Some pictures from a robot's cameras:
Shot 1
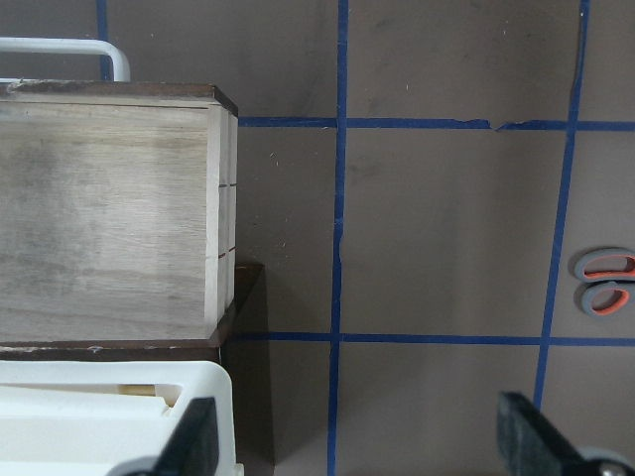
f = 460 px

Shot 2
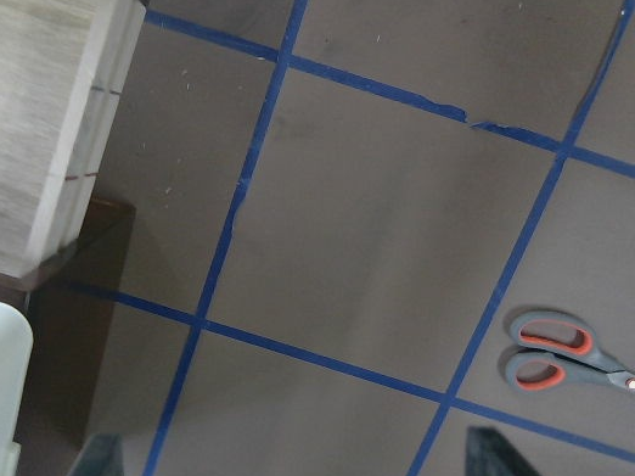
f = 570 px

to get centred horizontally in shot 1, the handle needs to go left.
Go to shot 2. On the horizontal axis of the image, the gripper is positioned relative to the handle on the left.
